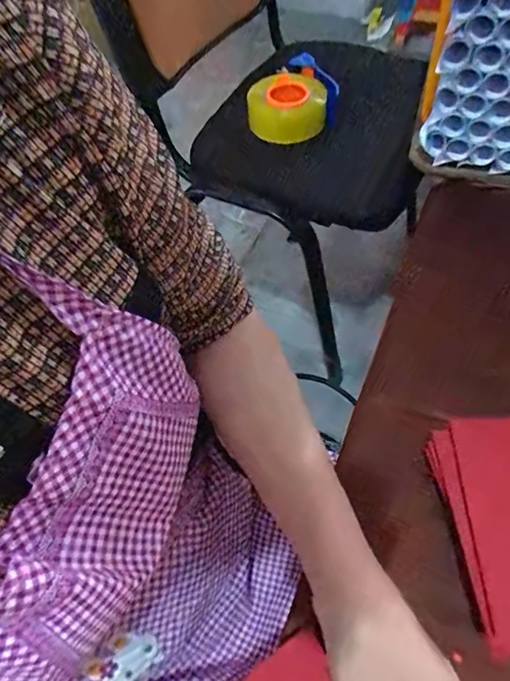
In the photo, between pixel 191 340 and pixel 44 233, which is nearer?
pixel 44 233

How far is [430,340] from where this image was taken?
3.470 feet

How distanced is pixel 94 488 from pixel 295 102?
2.332ft

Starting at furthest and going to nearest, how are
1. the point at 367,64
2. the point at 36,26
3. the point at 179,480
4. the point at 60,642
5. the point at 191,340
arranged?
the point at 367,64 > the point at 191,340 > the point at 179,480 > the point at 60,642 > the point at 36,26

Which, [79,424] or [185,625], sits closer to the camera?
[79,424]

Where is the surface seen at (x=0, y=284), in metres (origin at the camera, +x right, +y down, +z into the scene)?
(-0.108, -0.024, 0.196)

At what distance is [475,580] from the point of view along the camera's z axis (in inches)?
12.15

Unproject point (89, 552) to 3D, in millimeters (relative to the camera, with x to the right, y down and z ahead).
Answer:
(-92, 118, 257)

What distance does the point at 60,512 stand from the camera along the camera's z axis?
0.243 m

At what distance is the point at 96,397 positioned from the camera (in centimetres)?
23.0

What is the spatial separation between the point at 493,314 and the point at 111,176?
0.860 metres

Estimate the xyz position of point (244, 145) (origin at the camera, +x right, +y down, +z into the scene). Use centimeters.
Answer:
(-1.9, -34.9, 82.6)

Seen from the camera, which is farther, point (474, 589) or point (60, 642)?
point (474, 589)

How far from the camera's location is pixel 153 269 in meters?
0.279

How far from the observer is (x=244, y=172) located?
0.828 metres

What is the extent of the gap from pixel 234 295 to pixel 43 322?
0.161 m

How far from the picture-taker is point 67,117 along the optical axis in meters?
0.205

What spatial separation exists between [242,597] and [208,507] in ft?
0.330

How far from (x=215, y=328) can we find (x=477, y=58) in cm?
40.5

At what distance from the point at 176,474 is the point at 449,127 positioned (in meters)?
0.485

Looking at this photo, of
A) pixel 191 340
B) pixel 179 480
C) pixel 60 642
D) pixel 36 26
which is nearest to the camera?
pixel 36 26

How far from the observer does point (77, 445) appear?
0.233 meters

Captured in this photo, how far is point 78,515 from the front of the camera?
9.92 inches
